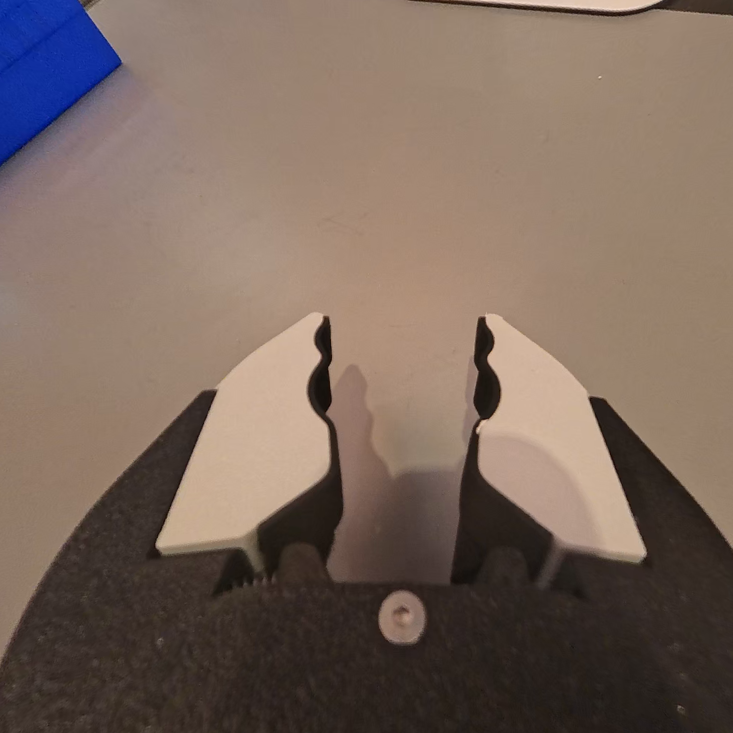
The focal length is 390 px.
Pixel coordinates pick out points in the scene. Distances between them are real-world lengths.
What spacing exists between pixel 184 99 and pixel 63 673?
17.76 inches

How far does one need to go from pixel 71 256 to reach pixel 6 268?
69 millimetres

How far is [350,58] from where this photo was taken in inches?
12.28

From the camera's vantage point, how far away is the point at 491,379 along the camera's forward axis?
95 mm

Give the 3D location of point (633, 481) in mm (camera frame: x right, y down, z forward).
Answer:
(49, 21, 68)

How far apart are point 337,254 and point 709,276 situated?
0.184 m

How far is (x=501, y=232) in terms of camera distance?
7.79 inches

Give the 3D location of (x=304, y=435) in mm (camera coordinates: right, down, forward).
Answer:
(-12, 14, 82)

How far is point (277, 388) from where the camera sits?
3.76 inches

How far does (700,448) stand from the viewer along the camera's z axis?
0.133 metres

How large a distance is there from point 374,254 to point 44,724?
206 millimetres

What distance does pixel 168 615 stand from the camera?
0.187 ft

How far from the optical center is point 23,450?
0.254 metres

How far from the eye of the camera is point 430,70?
0.889 ft

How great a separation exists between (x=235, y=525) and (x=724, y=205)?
23.2 centimetres

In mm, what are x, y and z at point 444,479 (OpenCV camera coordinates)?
(33, 46, 162)

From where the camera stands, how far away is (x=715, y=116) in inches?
7.02

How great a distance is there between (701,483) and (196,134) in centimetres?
41.4
